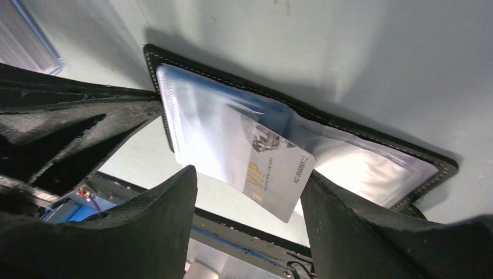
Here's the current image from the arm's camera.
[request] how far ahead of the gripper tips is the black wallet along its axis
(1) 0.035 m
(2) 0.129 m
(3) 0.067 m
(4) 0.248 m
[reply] (1)
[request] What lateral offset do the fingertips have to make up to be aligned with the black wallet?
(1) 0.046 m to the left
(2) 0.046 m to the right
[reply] (1)
